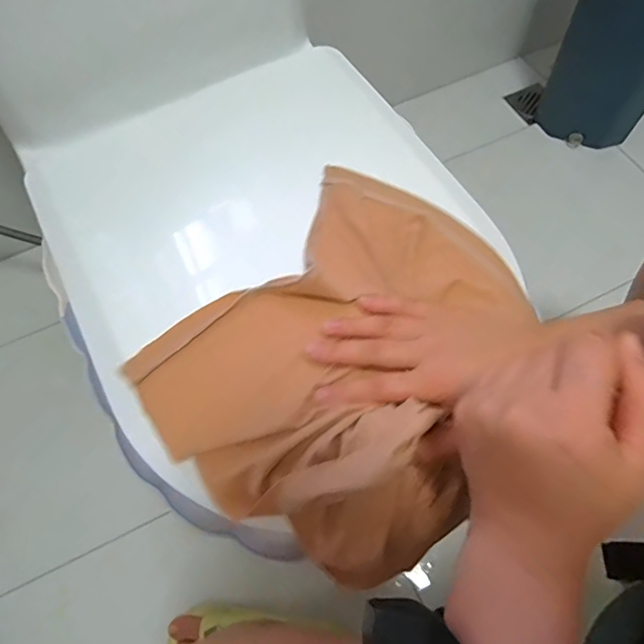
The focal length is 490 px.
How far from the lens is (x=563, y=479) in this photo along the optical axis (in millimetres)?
204

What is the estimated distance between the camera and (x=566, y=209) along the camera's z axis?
1094 millimetres

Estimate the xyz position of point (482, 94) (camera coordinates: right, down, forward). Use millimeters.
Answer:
(384, -544, 1180)

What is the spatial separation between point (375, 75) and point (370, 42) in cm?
8.2

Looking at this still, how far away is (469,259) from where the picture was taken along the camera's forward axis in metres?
0.39

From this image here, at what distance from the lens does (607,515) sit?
0.660ft

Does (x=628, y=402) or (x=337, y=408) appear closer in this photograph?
(x=628, y=402)

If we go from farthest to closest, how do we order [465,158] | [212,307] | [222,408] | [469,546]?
[465,158]
[212,307]
[222,408]
[469,546]

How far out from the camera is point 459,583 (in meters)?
0.25

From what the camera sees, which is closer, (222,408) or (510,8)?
(222,408)

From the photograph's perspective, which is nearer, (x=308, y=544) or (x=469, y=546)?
(x=469, y=546)

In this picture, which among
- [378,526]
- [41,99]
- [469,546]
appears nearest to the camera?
[469,546]

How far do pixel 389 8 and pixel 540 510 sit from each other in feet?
4.37

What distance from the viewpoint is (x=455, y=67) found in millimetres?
1290

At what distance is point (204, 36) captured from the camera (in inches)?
22.51

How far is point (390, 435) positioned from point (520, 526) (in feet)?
0.29

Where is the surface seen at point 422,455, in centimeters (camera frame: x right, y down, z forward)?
(6.3, 8.4, 31.0)

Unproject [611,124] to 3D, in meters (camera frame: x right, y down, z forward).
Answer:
(0.660, -0.450, 1.126)

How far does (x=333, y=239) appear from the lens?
1.285 feet

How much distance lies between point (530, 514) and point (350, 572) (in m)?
0.14

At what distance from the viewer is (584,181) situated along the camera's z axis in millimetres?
1073

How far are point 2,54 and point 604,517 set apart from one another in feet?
2.04

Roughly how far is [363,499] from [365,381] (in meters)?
0.07
